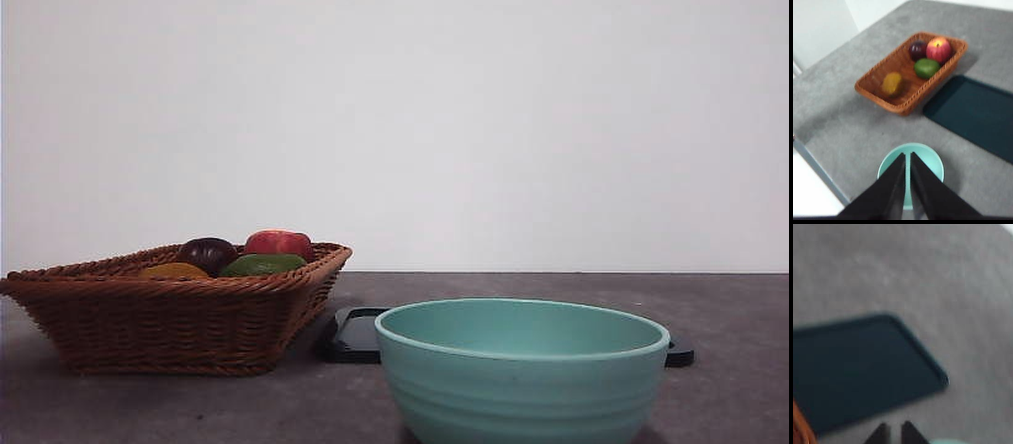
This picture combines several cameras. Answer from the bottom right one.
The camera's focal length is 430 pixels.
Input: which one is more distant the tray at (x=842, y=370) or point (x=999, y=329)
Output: point (x=999, y=329)
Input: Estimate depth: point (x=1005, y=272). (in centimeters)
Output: 99.4 cm
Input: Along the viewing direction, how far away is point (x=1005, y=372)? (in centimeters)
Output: 70.1 cm
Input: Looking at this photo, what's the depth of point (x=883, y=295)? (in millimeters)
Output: 734 mm
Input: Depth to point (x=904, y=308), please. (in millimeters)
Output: 729 mm
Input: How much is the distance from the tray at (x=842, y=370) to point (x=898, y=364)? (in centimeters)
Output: 8.8 cm
